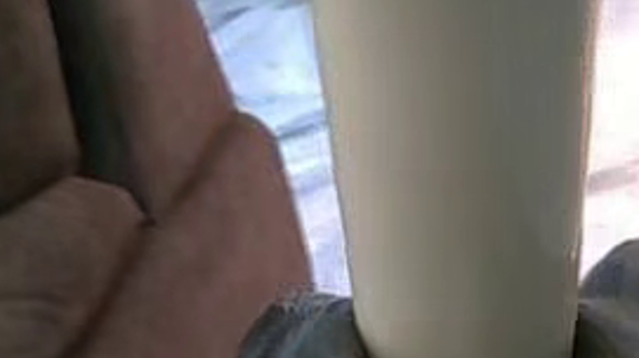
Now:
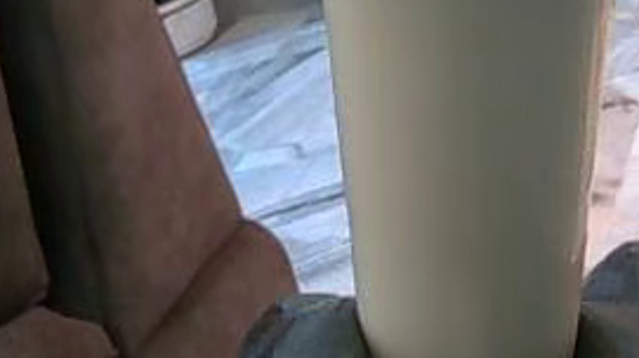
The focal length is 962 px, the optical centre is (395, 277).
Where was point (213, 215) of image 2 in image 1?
[214, 103]
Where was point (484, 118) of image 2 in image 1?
moved
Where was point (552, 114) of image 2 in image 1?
on the gripper
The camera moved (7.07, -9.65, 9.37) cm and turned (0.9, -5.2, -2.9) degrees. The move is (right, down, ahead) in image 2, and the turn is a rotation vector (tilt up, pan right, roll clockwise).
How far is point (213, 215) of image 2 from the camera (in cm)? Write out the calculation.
In image 1: (214, 103)
Lens distortion: small
With the camera's turn undone = (214, 103) rotated by (-0.9, 5.2, 2.9) degrees = (312, 114)
Disparity in y = 114 - 215 = -101 px
Pixels from centre = 114 - 277 = -163 px
Depth = (focal length · move down - pixels from centre · move ahead) / disparity = (962 · (-9.65) - (-163) · 9.37) / (-101) = (-9283.3 - (-1527.31)) / (-101) = -7755.99 / (-101) = 76.8 cm
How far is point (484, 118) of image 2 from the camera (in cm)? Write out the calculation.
In image 1: it moved, so can't triangulate
Depth by eye ≈ 7.0 cm
